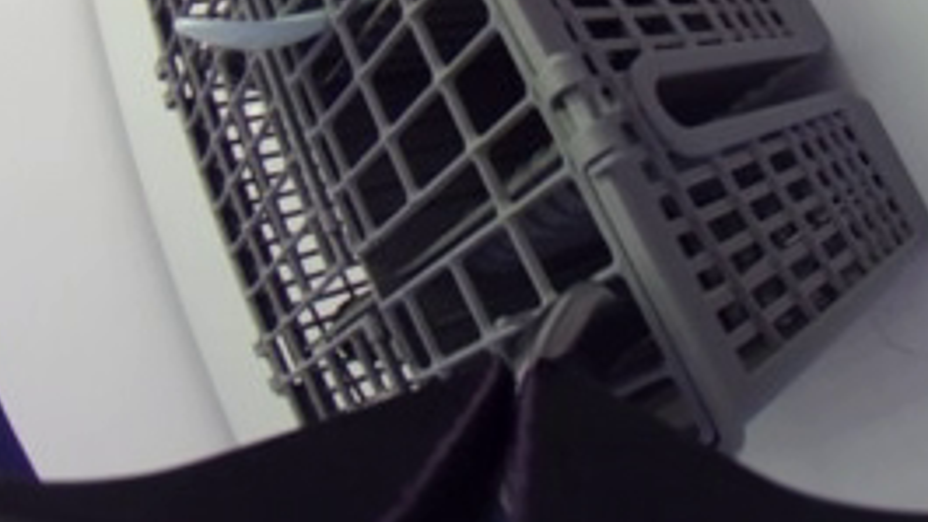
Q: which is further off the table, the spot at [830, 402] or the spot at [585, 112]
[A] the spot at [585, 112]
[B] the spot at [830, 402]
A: A
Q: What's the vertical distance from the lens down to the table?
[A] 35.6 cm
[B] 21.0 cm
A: B
